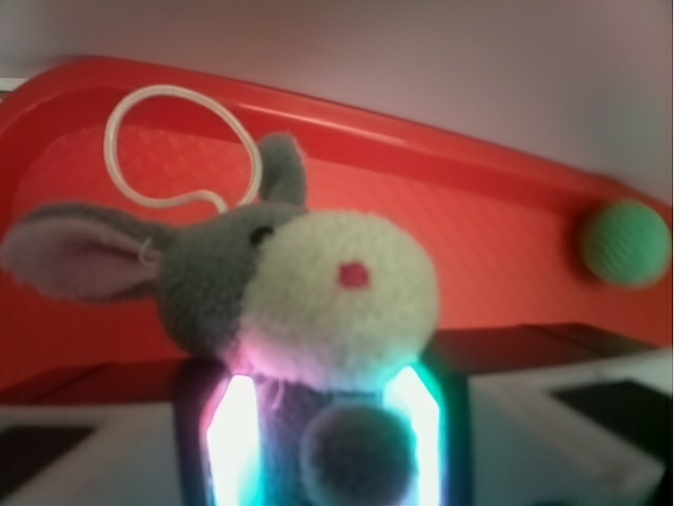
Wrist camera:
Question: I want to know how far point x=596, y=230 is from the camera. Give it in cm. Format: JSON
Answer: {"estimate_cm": 15.0}

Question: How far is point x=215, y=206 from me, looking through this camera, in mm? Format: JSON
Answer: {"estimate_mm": 135}

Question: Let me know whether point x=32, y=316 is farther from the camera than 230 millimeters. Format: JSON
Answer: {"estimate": false}

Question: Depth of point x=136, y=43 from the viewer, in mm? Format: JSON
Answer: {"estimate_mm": 110}

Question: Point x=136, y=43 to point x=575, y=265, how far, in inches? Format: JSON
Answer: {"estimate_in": 8.5}

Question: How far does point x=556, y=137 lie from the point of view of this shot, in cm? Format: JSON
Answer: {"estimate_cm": 13.9}

